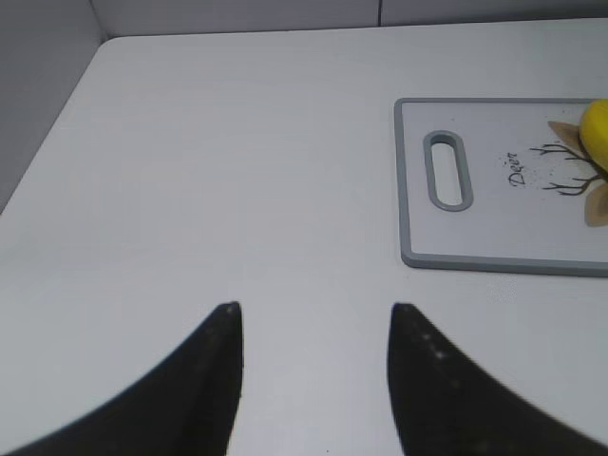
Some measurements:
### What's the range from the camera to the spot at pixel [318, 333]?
roughly 14.6in

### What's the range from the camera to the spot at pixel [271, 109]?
roughly 21.9in

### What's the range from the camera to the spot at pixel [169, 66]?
roughly 24.8in

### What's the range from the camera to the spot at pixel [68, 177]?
roughly 19.8in

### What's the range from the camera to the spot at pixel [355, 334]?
roughly 14.5in

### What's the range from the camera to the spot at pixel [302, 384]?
roughly 13.6in

